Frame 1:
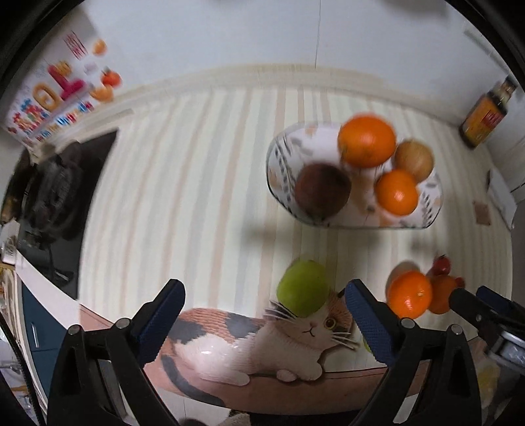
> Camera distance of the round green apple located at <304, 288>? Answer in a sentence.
From where the picture was taken, the round green apple located at <304, 288> is about 0.195 m away.
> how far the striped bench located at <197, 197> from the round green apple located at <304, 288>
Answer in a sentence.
Taking depth into account, the striped bench located at <197, 197> and the round green apple located at <304, 288> are 0.195 m apart.
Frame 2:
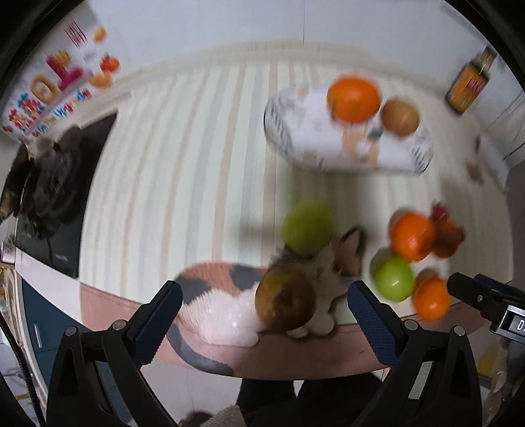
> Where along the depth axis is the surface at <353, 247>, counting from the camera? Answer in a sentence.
The range from the camera to the surface at <353, 247> is 0.238 m.
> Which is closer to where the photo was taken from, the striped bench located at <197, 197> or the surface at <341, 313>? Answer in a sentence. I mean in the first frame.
The nearer to the camera, of the striped bench located at <197, 197> and the surface at <341, 313>, is the surface at <341, 313>.
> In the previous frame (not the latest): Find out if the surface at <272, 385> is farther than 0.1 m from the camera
Yes
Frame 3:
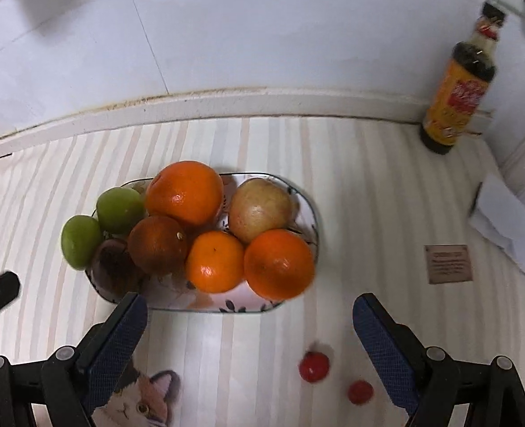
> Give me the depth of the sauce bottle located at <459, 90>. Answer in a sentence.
The scene depth at the sauce bottle located at <459, 90> is 0.257 m.
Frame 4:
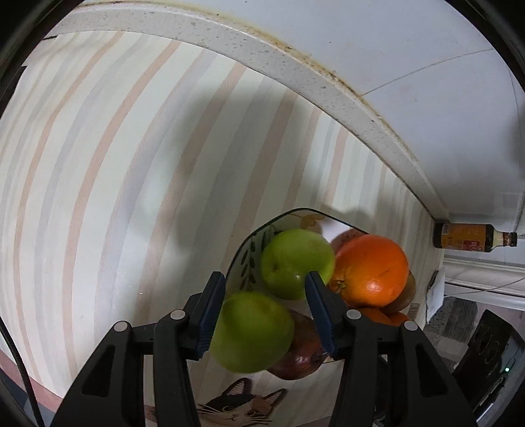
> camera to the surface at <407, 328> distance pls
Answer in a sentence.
The camera sees the surface at <407, 328> at a depth of 0.059 m.
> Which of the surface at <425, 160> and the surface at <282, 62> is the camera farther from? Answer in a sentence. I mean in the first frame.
Between the surface at <425, 160> and the surface at <282, 62>, the one lying at greater depth is the surface at <282, 62>.
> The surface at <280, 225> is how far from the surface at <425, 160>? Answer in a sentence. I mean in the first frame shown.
Between the surface at <425, 160> and the surface at <280, 225>, the distance is 0.227 m.
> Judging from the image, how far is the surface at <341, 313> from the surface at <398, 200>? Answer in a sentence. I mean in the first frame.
In the real scene, the surface at <341, 313> and the surface at <398, 200> are separated by 0.158 m, point to point.
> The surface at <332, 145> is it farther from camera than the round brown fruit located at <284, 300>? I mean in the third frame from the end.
Yes
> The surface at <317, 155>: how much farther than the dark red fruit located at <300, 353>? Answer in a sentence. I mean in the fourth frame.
The surface at <317, 155> is farther from the camera than the dark red fruit located at <300, 353> by 0.084 m.
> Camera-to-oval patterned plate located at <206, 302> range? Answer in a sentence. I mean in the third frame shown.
The z-distance from the camera to the oval patterned plate located at <206, 302> is 0.265 m.
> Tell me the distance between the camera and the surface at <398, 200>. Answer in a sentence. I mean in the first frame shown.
The surface at <398, 200> has a depth from the camera of 0.204 m.
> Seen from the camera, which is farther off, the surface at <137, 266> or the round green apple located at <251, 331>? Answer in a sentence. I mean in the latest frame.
Out of the surface at <137, 266> and the round green apple located at <251, 331>, the one further from the camera is the surface at <137, 266>.
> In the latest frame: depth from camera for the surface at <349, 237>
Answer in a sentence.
The surface at <349, 237> lies at roughly 0.196 m from the camera.
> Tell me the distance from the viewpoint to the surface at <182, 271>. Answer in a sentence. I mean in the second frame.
The camera sees the surface at <182, 271> at a depth of 0.250 m.
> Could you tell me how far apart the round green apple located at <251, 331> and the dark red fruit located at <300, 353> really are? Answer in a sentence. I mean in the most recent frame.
In the real scene, the round green apple located at <251, 331> and the dark red fruit located at <300, 353> are separated by 0.055 m, point to point.
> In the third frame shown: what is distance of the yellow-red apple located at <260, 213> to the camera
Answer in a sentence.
The photo places the yellow-red apple located at <260, 213> at a depth of 0.257 m.
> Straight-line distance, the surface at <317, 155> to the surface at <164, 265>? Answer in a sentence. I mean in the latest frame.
The real-world distance between the surface at <317, 155> and the surface at <164, 265> is approximately 0.187 m.
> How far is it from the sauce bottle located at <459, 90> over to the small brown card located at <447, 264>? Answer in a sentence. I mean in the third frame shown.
The vector from the sauce bottle located at <459, 90> to the small brown card located at <447, 264> has a length of 0.219 m.
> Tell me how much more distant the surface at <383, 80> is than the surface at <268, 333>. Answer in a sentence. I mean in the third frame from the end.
Relative to the camera, the surface at <383, 80> is deeper than the surface at <268, 333> by 0.077 m.
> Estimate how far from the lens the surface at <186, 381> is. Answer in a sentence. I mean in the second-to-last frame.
The photo places the surface at <186, 381> at a depth of 0.245 m.
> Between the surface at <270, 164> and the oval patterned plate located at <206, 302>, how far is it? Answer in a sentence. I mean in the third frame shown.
The oval patterned plate located at <206, 302> and the surface at <270, 164> are 0.192 m apart.
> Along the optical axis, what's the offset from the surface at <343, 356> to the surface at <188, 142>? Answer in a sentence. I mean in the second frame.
The additional distance from the camera to the surface at <188, 142>, beyond the surface at <343, 356>, is 0.088 m.
